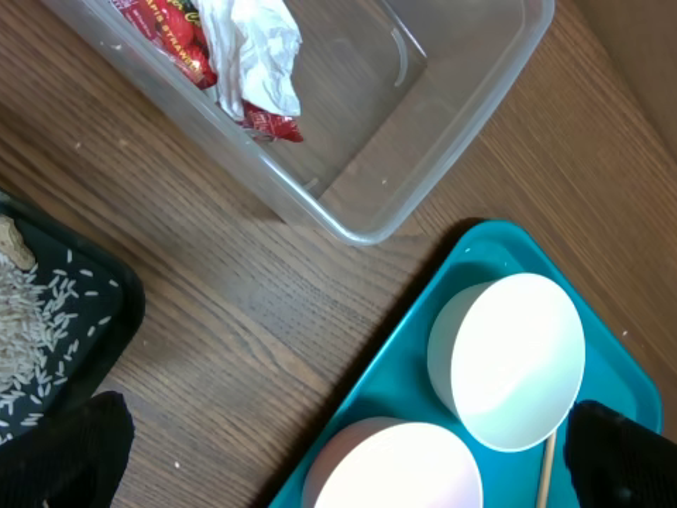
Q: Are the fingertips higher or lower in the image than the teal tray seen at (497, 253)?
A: Lower
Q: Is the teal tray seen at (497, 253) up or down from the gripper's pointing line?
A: Down
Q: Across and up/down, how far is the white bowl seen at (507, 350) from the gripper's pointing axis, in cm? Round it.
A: Right 12 cm and down 14 cm
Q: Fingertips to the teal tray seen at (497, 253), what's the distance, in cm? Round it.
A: 28 cm
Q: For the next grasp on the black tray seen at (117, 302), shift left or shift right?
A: Left
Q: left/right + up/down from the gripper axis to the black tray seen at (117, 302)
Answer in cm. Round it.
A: Left 12 cm and down 6 cm
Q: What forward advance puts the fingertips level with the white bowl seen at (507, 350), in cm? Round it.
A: 21 cm
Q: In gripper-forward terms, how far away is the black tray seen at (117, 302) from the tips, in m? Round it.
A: 0.13 m
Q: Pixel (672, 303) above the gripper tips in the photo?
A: Yes
